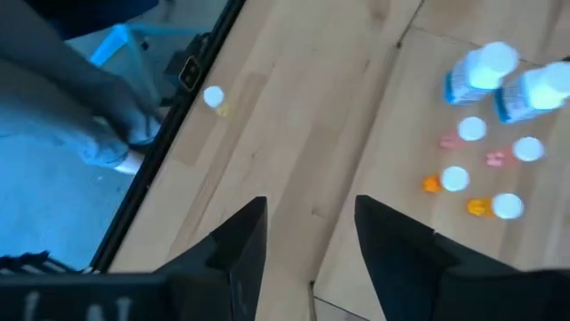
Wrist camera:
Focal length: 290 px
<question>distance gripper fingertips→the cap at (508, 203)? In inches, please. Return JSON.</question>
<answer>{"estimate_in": 12.0}</answer>
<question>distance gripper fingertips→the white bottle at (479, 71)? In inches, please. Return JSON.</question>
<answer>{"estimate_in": 12.8}</answer>
